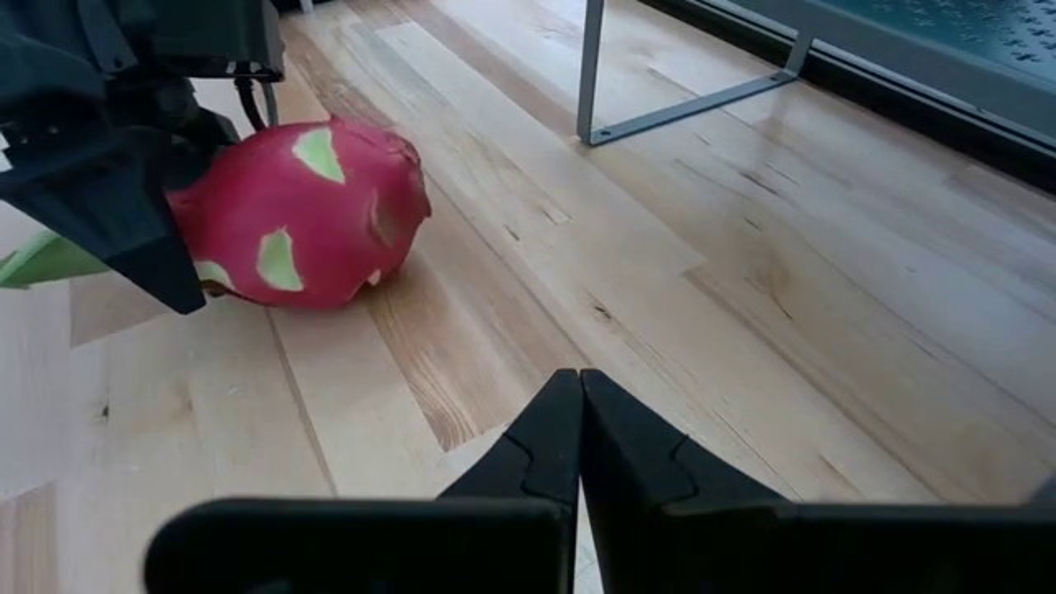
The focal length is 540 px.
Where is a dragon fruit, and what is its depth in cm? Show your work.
Pixel: (302, 213)
Endpoints: (195, 263), (420, 167)
Apparent size = √((420 − 195)² + (263 − 167)²) = 245 px
Real size ≈ 10.7 cm
Distance from the camera = focal length × real size ÷ apparent size = 540 × 10.7 ÷ 245 = 23.6 cm
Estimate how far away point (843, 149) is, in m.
0.376
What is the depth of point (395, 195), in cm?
24.6
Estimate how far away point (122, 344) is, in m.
0.264
